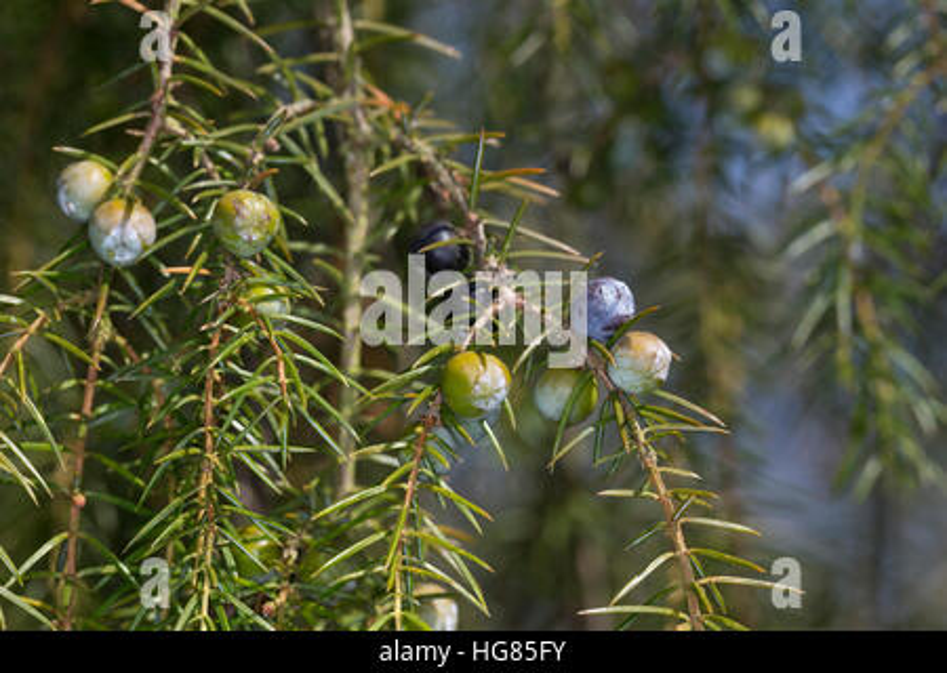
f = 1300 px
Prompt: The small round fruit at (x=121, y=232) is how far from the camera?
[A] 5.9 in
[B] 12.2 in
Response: [A]

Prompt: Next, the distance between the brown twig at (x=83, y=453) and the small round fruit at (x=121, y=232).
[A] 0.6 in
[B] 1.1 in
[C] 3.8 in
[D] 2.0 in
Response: [B]

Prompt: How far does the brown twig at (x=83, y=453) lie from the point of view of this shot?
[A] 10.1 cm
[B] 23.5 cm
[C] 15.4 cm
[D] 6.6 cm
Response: [C]

